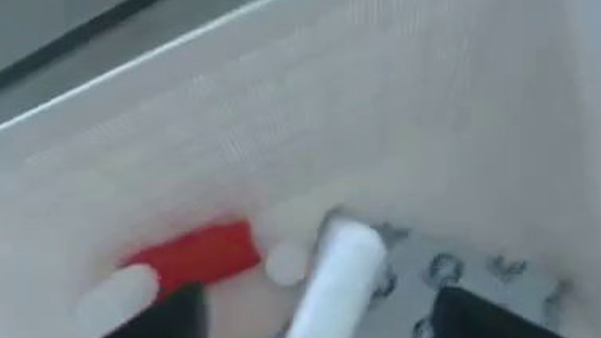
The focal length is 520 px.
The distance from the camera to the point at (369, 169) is 0.428 meters.
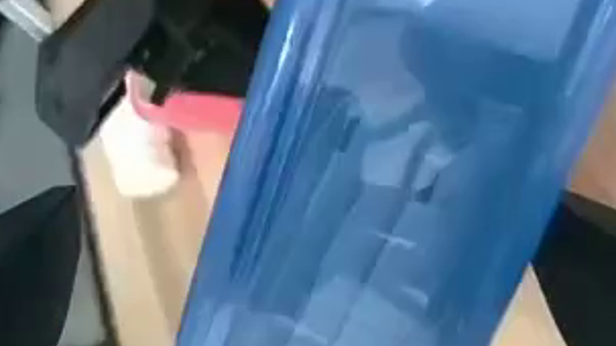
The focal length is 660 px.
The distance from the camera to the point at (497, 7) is 0.081 meters.
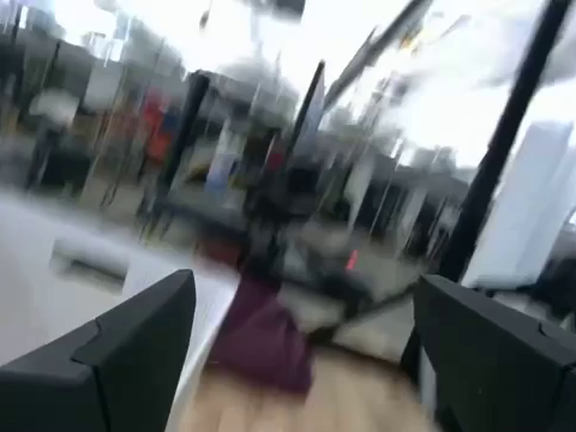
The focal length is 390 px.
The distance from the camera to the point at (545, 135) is 2.339 meters.
